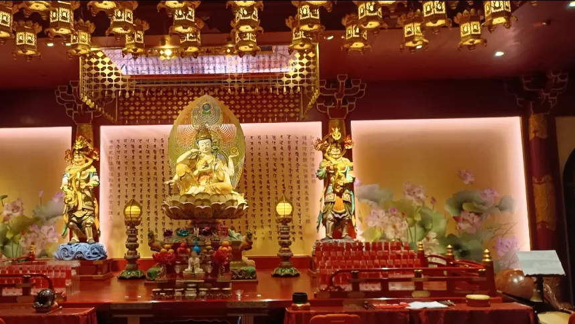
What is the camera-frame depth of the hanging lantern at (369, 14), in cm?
352.1
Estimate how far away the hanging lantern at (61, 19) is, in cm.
364.6
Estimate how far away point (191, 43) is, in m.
3.936
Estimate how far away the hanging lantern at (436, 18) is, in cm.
358.0
